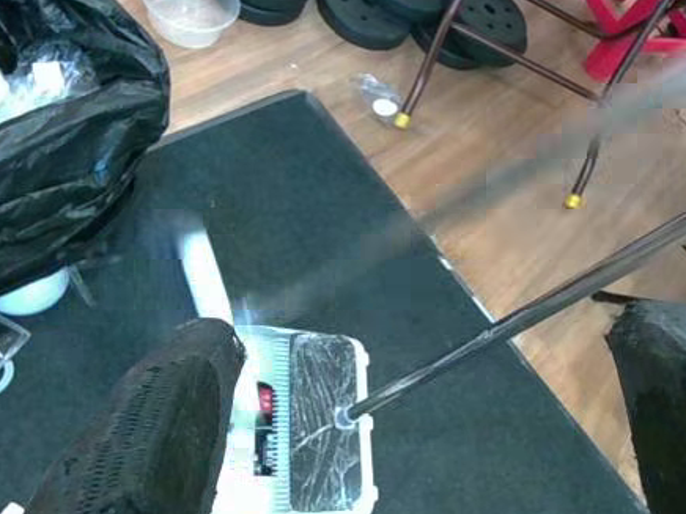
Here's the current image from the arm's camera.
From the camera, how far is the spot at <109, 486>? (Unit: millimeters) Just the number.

68

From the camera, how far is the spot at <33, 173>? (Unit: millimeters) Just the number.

762

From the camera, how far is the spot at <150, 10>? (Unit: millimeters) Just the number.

1125

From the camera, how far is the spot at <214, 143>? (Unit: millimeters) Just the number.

1069

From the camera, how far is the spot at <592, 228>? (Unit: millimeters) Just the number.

1360

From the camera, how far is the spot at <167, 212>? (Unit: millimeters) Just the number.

981

